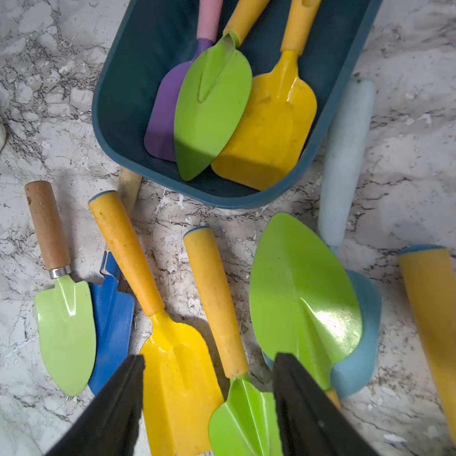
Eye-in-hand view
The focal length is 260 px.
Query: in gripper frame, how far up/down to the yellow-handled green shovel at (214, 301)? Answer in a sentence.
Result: The up/down offset of the yellow-handled green shovel at (214, 301) from the tool axis, in gripper coordinates, is 4 cm down.
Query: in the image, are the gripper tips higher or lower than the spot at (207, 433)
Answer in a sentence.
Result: In the image, the gripper tips appear higher than the spot at (207, 433).
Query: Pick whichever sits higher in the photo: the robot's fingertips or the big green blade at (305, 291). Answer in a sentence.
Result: The big green blade at (305, 291) is higher in the photo.
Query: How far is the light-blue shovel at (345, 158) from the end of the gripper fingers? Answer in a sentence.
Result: The light-blue shovel at (345, 158) lies roughly 15 cm from the fingertips.
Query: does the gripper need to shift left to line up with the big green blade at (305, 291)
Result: No.
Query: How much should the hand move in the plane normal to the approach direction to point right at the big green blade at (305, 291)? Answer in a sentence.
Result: To line the gripper up with the big green blade at (305, 291) in its own frame, it should move 7 cm right and 3 cm down.
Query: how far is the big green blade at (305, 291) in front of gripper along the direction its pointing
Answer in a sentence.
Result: The along-axis distance from the fingertips to the big green blade at (305, 291) works out to 8 cm.
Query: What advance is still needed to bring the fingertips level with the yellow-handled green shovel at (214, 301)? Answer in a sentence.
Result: The gripper's remaining advance to be level with the yellow-handled green shovel at (214, 301) is 8 cm.
